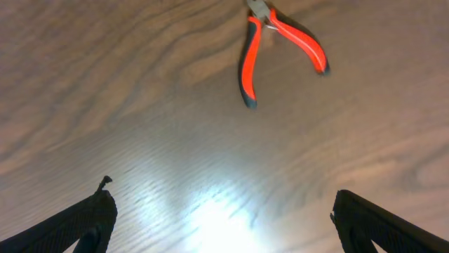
**Should the end effector go left or right so it's aligned with the pliers?**
Right

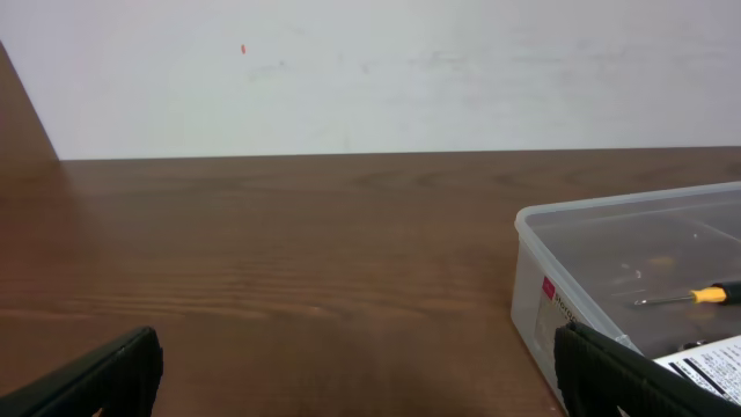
**Should the end effector go left or right so it's aligned with the container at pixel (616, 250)?**
Right

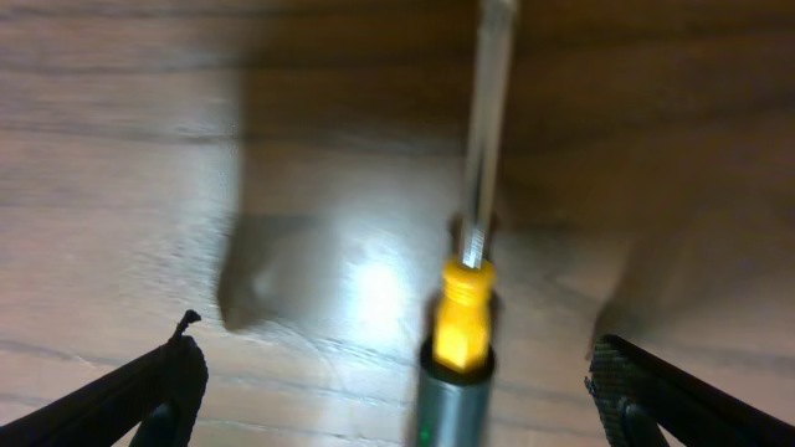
**Should the end effector go left or right so it's aligned with the screwdriver?**
Right

